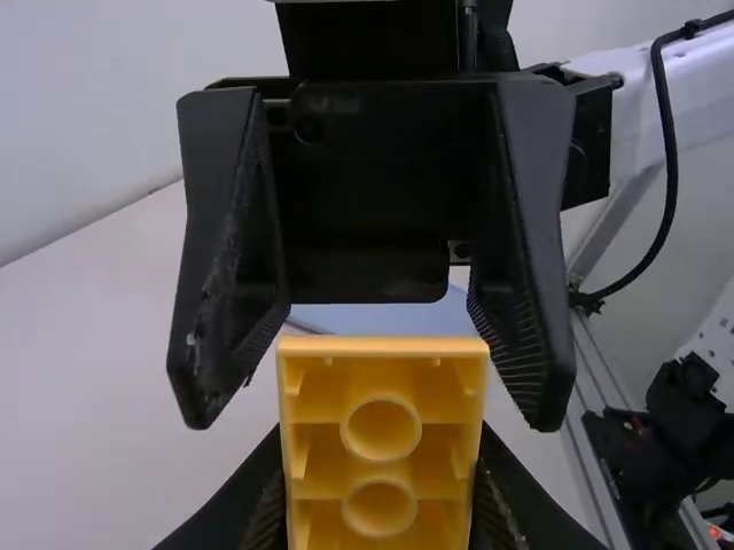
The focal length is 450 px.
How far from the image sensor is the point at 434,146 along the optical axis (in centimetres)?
12.4

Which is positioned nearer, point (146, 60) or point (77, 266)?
point (77, 266)

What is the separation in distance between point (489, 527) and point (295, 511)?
3.3 centimetres

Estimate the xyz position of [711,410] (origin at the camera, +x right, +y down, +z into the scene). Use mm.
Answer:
(287, 113, 380)

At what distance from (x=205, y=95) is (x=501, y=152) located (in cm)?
7.1

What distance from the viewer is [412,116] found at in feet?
0.39

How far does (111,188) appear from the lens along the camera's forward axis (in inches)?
24.97

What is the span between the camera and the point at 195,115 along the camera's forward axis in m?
0.10

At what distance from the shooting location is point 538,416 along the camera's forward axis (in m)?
0.07

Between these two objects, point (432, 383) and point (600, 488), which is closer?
point (432, 383)

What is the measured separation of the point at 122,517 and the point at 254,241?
298 mm

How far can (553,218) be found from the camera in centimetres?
8.1

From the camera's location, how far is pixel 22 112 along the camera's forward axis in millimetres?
446

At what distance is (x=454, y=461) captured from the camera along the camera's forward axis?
0.08 meters

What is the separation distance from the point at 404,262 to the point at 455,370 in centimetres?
7.0

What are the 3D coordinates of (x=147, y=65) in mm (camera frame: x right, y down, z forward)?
(-313, -291, 605)

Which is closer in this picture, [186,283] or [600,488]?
[186,283]

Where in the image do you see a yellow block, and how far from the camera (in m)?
(383, 441), 0.078 m
